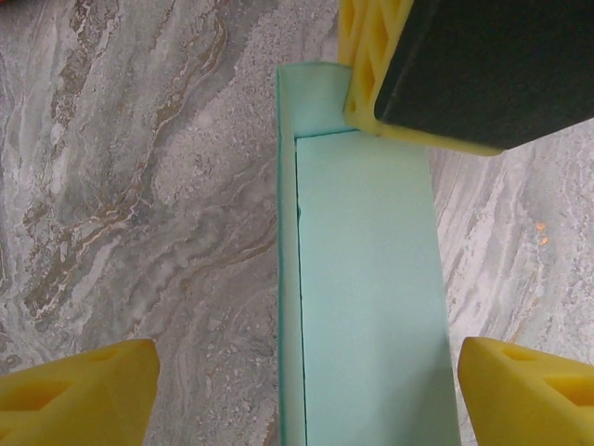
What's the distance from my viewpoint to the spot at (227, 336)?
About 24.2 centimetres.
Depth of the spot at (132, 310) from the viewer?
About 26.6 centimetres.
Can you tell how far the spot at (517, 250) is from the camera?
About 18.9 centimetres.
